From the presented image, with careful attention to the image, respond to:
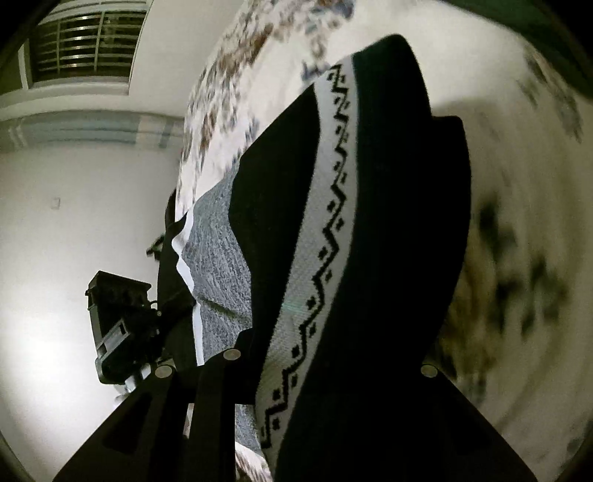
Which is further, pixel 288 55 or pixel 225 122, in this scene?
pixel 225 122

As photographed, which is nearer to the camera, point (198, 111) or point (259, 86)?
point (259, 86)

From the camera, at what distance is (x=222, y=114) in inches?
18.47

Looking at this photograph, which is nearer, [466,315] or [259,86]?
[466,315]

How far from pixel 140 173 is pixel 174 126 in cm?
49.5

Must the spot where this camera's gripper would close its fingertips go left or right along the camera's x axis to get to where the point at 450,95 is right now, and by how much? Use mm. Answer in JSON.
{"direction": "right", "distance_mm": 124}

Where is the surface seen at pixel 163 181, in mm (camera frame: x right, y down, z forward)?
(-1127, -616, 1711)

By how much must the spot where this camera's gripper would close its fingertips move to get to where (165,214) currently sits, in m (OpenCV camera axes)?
(-1.029, -0.345, 1.520)

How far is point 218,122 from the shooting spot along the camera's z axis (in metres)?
0.490

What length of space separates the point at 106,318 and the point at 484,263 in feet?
1.088

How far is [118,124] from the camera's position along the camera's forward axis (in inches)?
45.53

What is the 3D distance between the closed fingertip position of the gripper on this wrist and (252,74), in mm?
453

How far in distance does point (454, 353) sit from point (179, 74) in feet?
5.737

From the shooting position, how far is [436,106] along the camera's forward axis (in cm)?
12.9

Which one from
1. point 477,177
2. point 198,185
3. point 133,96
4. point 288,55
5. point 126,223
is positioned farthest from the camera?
point 126,223

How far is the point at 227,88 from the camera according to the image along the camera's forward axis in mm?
455

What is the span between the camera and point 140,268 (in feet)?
5.178

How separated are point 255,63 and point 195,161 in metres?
0.403

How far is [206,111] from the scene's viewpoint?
593mm

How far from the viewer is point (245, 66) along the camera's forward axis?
1.240 feet

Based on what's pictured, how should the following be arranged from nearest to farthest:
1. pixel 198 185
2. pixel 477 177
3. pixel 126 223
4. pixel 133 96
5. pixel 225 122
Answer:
pixel 477 177, pixel 225 122, pixel 198 185, pixel 133 96, pixel 126 223

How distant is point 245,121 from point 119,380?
43.2cm

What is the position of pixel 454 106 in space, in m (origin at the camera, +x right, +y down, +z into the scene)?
(0.125, -0.112, 0.116)

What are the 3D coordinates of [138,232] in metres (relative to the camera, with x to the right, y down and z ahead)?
(-1.268, -0.163, 1.575)

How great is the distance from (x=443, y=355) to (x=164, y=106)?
1995mm

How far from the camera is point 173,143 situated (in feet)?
5.405
